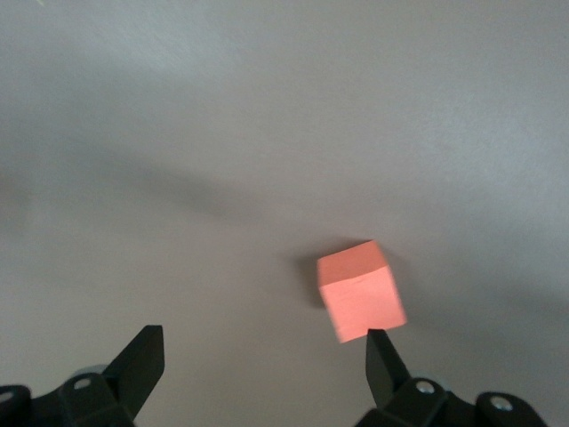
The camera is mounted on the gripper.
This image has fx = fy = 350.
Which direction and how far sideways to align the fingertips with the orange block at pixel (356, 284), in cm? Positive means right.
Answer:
+7.0
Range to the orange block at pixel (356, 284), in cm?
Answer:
29.6
